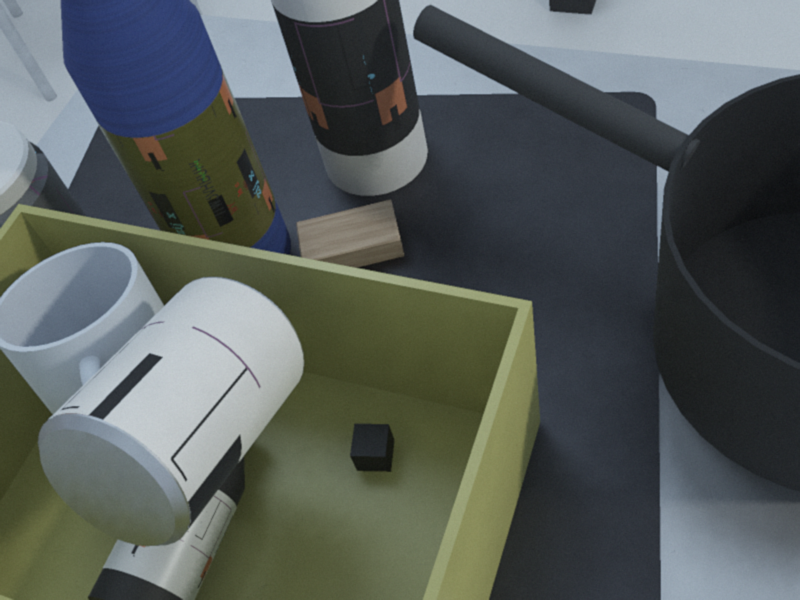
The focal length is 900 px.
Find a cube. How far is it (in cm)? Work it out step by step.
Pixel: (372, 447)
Endpoints: (371, 470), (373, 424)
Size in the image = √((373 − 371)² + (470 − 424)²) = 46 px
Real size ≈ 2.6 cm
Depth = focal length × real size / size in the image = 900 × 2.6 / 46 = 50.9 cm
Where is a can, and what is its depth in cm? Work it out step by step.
Pixel: (172, 412)
Endpoints: (78, 514), (281, 311)
Size in the image = √((281 − 78)² + (514 − 311)²) = 287 px
Real size ≈ 12.6 cm
Depth = focal length × real size / size in the image = 900 × 12.6 / 287 = 39.5 cm
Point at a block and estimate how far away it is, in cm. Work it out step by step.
Pixel: (352, 236)
Endpoints: (300, 251), (397, 227)
Size in the image = √((397 − 300)² + (251 − 227)²) = 100 px
Real size ≈ 6.6 cm
Depth = focal length × real size / size in the image = 900 × 6.6 / 100 = 59.4 cm
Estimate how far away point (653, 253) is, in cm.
57.2
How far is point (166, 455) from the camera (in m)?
0.356
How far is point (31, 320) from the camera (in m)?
0.492
